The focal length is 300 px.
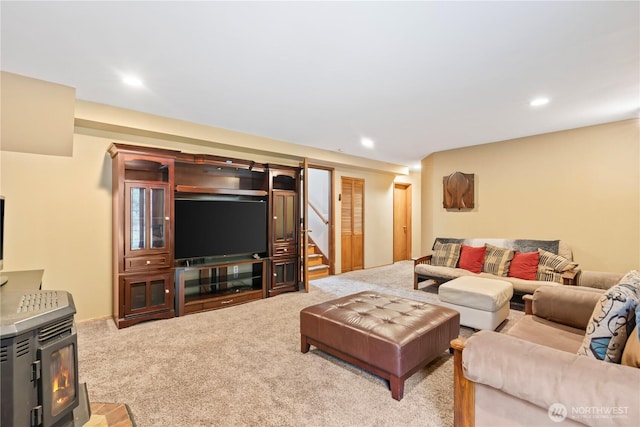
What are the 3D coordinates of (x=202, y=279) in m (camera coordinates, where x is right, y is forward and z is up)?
(-1.60, 4.06, -0.90)

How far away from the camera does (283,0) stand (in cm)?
166

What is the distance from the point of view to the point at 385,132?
434 centimetres

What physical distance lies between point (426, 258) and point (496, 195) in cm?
155

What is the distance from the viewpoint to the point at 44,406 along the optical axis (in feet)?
4.37

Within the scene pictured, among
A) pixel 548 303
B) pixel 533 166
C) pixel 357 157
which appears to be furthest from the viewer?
pixel 357 157

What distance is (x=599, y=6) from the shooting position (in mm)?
1711

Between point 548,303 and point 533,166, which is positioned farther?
point 533,166

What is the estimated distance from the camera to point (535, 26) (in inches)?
74.6

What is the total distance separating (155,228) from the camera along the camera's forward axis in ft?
11.6

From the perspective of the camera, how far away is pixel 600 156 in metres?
4.01

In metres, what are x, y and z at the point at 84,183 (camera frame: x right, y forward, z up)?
(-2.66, 3.38, 0.34)

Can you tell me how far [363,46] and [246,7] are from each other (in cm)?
83

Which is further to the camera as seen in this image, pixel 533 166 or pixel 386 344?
pixel 533 166

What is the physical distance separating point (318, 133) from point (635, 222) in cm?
424

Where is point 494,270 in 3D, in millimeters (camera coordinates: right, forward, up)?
(2546, 4359, -832)

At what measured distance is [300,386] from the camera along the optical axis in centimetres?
217

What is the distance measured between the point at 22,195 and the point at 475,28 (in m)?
4.26

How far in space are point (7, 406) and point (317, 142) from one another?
434cm

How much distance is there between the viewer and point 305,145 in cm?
510

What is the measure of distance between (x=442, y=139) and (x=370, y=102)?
6.89 ft

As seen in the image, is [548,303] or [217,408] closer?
[217,408]

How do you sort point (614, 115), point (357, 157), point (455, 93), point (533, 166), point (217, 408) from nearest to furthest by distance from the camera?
point (217, 408) → point (455, 93) → point (614, 115) → point (533, 166) → point (357, 157)
